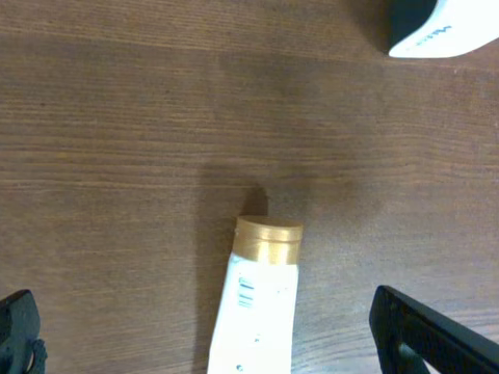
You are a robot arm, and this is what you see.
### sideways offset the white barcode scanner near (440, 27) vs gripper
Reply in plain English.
174 millimeters right to line up with the white barcode scanner near (440, 27).

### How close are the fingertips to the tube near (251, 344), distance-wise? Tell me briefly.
My estimate: 167 millimeters.

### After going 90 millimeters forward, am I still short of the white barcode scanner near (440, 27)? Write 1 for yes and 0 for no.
1

